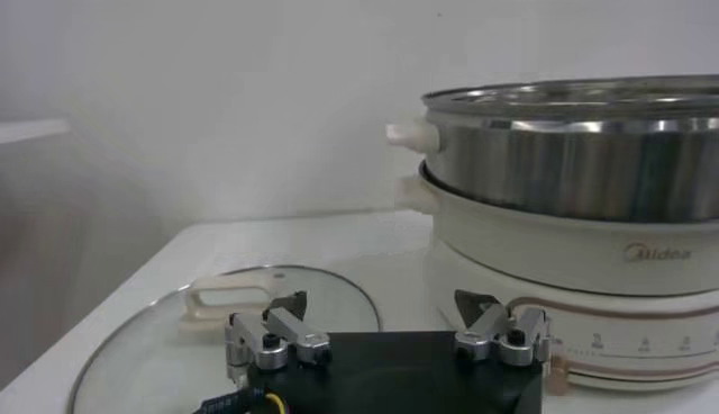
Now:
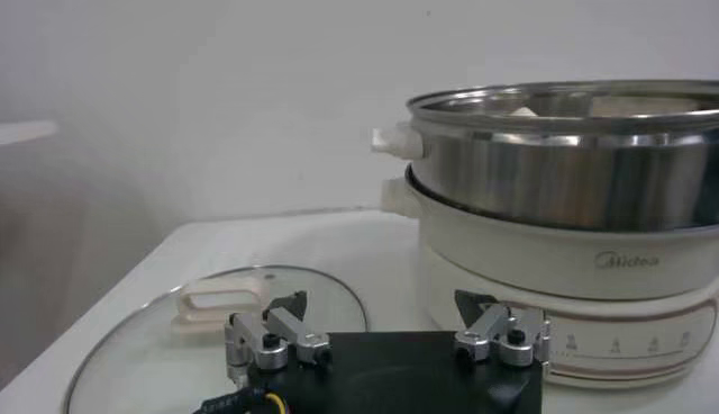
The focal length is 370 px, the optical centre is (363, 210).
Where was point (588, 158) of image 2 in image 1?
[611, 144]
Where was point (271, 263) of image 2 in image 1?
[280, 263]
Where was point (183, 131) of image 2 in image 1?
[193, 131]
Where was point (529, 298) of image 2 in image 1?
[550, 294]
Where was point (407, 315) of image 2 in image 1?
[419, 315]
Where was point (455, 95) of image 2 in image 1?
[473, 92]
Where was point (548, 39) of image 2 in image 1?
[561, 38]
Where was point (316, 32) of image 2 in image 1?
[326, 31]
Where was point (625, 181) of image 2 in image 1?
[653, 168]
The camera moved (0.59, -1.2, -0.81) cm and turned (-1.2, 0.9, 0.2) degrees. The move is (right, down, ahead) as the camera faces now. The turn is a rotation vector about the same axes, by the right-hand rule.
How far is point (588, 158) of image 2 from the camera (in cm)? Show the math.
Match in image 1: (611, 144)
Lens distortion: small
With the camera's turn undone = (611, 144) rotated by (1.2, -0.9, -0.2) degrees = (603, 136)
Shift in y = 136 - 158 = -22 px
Pixels from centre = 136 - 210 = -74 px
Depth = (focal length * move down - pixels from centre * move ahead) / shift = (370 * (-1.2) - (-74) * (-0.81)) / (-22) = (-444 - 59.94) / (-22) = -503.94 / (-22) = 22.9 cm
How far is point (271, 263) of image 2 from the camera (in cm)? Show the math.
Match in image 1: (280, 263)
Lens distortion: small
With the camera's turn undone = (280, 263) rotated by (1.2, -0.9, -0.2) degrees = (274, 256)
Shift in y = 256 - 263 = -7 px, too small to triangulate
Depth by eye ≈ 53.0 cm
